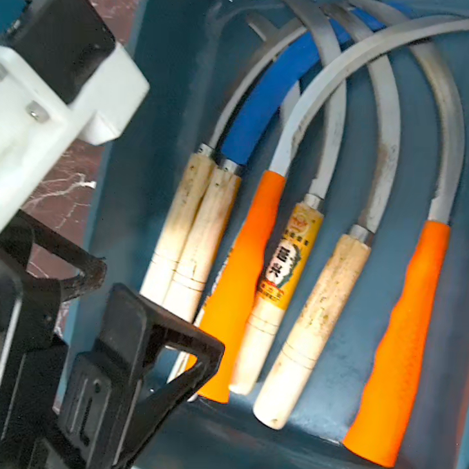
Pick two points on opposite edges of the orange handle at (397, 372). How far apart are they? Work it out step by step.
Real size ≈ 14.1 cm
Edges: (366, 458), (450, 234)
Size in the image = √((450 - 366)² + (458 - 234)²) = 239 px
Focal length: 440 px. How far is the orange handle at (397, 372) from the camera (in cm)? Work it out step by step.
Distance from the camera = focal length · real size / size in the image = 440 · 14.1 / 239 = 26.0 cm
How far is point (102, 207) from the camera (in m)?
0.301
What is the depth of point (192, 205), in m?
0.330
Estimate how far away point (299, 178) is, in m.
0.320
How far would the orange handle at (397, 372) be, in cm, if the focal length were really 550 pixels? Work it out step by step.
Distance from the camera = focal length · real size / size in the image = 550 · 14.1 / 239 = 32.4 cm
